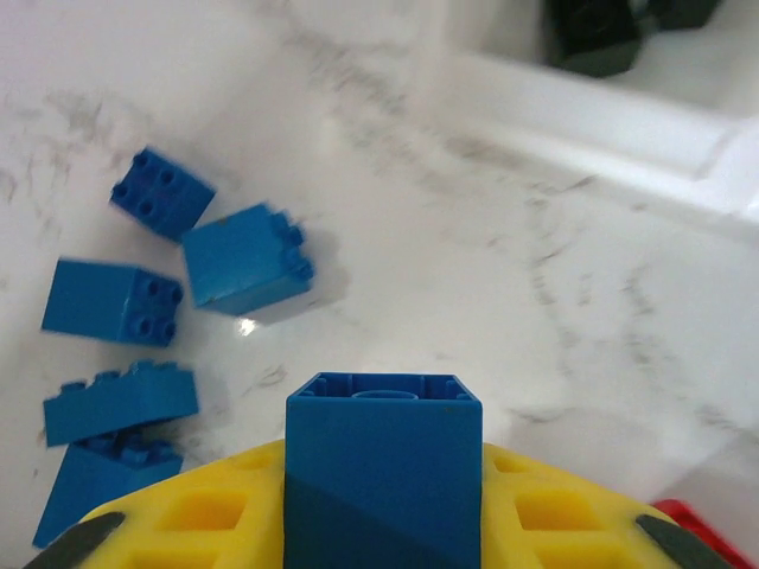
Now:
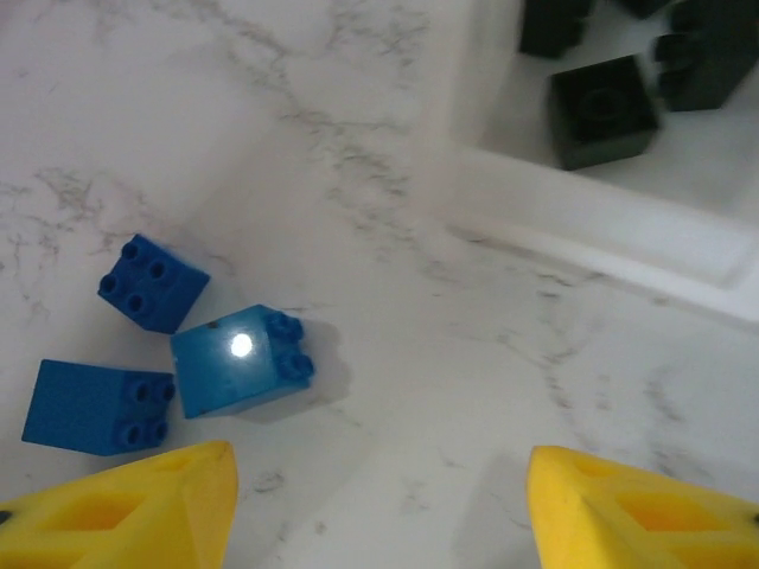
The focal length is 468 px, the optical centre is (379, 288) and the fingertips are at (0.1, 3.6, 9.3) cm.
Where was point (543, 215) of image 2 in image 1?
[536, 116]
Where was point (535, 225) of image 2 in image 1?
[528, 127]
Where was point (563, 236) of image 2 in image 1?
[554, 136]
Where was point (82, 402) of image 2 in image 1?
[97, 294]
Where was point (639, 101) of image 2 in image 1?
[627, 12]
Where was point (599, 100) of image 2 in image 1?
[589, 14]
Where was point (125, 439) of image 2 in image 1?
[136, 328]
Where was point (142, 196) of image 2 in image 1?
[151, 115]
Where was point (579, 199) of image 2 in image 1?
[568, 97]
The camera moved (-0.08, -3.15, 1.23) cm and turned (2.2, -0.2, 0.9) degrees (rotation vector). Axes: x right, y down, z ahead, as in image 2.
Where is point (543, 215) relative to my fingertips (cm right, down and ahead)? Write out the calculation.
In image 1: (536, 116)
Lens distortion: small
Without the rotation = (536, 116) rotated by (-2.2, 0.2, -0.9) degrees = (533, 134)
Parallax in y = 134 - 215 = -81 px
Pixels from centre = 134 - 288 = -154 px
Depth = (focal length * move down - pixels from centre * move ahead) / parallax = (468 * (-3.15) - (-154) * 1.23) / (-81) = (-1474.2 - (-189.42)) / (-81) = -1284.78 / (-81) = 15.9 cm
Right of the camera = (x - centre x) * depth / focal length = (543 - 379) * 15.9 / 468 = 5.6 cm
Down from the camera = (y - centre y) * depth / focal length = (215 - 288) * 15.9 / 468 = -2.5 cm
From the fingertips = (right, down, depth) - fingertips = (5.6, -2.5, 15.9) - (0.1, 3.6, 9.3) = (5.5, -6.1, 6.6) cm
Would closing now pinch that exact spot? no
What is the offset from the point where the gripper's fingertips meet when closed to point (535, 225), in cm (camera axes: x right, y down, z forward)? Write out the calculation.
In image 1: (528, 127)
Lens distortion: small
Without the rotation = (528, 127) rotated by (-2.2, 0.2, -0.9) degrees = (526, 144)
Parallax in y = 144 - 225 = -81 px
Pixels from centre = 144 - 288 = -144 px
Depth = (focal length * move down - pixels from centre * move ahead) / parallax = (468 * (-3.15) - (-144) * 1.23) / (-81) = (-1474.2 - (-177.12)) / (-81) = -1297.08 / (-81) = 16.0 cm
Right of the camera = (x - centre x) * depth / focal length = (535 - 379) * 16.0 / 468 = 5.3 cm
Down from the camera = (y - centre y) * depth / focal length = (225 - 288) * 16.0 / 468 = -2.2 cm
From the fingertips = (right, down, depth) - fingertips = (5.3, -2.2, 16.0) - (0.1, 3.6, 9.3) = (5.2, -5.8, 6.7) cm
Would closing now pinch that exact spot? no
